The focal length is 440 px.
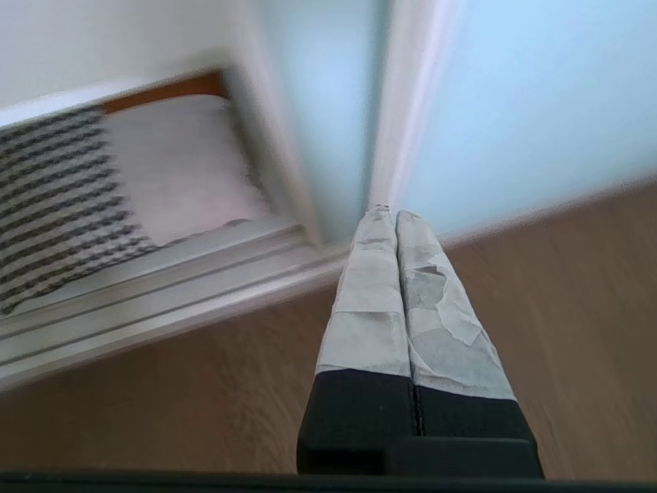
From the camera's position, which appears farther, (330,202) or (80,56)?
(330,202)

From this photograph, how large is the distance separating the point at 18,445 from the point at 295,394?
0.48m

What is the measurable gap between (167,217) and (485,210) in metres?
0.49

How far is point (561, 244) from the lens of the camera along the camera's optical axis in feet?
2.72

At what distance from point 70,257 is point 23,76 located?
427mm

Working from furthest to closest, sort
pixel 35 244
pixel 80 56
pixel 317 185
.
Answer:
pixel 35 244 > pixel 317 185 > pixel 80 56

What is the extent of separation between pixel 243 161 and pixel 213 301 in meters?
0.24

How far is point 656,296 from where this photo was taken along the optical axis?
2.637 feet

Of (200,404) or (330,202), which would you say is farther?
(200,404)

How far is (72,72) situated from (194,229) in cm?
39.6

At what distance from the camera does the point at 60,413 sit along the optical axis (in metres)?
0.79

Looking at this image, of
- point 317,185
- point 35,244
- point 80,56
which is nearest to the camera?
point 80,56

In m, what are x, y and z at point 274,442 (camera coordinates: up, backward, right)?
(-0.340, -0.767, -0.093)

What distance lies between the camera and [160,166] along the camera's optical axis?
66.5cm

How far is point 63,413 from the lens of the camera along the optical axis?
79.0 centimetres

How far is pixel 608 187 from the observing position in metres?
0.79

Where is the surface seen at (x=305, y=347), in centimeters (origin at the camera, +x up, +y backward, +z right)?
(-18.3, -80.4, -4.0)

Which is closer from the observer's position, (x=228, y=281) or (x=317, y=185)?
(x=317, y=185)

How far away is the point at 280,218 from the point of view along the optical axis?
778mm

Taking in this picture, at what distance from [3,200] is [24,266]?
10.4 cm

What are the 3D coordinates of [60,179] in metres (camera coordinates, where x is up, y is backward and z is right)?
(0.097, -0.662, -0.390)

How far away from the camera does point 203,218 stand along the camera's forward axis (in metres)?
0.68

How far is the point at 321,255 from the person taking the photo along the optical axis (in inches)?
30.33
